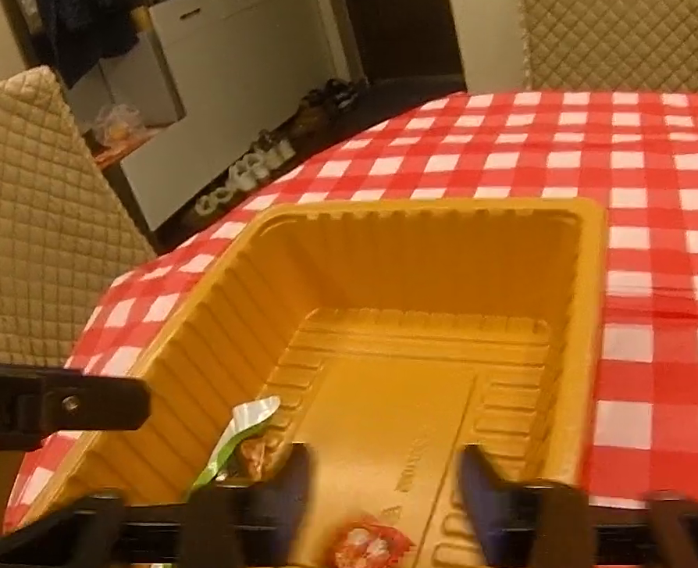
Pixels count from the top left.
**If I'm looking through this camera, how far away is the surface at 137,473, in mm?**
260 millimeters.

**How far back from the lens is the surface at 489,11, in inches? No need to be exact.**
52 inches.

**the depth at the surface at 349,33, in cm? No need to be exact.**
319 centimeters.

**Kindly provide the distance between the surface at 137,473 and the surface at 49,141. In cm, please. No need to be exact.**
80 centimeters.

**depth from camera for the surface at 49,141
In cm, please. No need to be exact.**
87 centimeters.

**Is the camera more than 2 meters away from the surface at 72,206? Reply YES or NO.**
NO.

